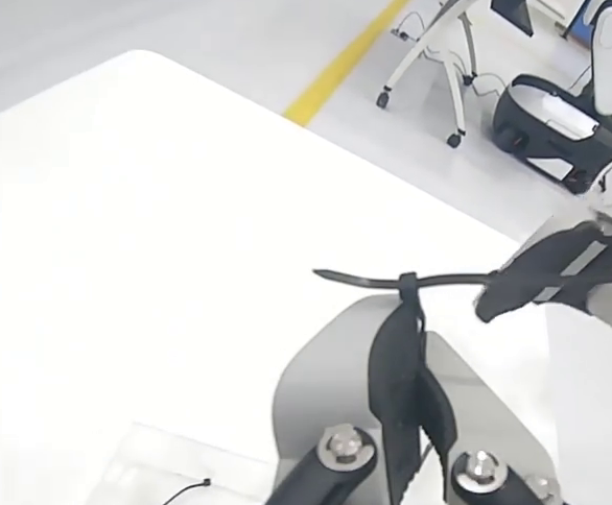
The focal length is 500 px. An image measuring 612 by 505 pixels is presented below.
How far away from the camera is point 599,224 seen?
0.191 meters

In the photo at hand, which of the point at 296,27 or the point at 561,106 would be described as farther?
the point at 296,27

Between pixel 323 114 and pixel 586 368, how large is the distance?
4.792 ft

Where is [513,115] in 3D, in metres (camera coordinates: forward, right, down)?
(2.366, 0.984, -0.668)

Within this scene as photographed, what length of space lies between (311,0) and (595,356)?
2555 millimetres

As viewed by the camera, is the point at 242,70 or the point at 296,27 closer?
the point at 242,70

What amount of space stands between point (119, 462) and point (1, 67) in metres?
1.747

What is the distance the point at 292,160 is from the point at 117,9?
1.948 m

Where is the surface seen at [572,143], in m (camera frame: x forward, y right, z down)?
(2.253, 1.243, -0.531)

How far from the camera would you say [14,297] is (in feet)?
1.252

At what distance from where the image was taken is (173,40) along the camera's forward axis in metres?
2.230

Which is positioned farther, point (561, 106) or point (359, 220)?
point (561, 106)

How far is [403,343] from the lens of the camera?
0.375 ft

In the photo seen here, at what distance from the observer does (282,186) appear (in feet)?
1.927

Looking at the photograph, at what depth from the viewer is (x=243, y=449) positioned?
0.342m

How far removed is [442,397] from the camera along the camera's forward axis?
10.4 centimetres

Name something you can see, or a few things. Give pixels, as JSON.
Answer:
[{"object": "thin black zip tie", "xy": [403, 286]}]

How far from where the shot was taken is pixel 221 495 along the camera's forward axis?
12.34 inches
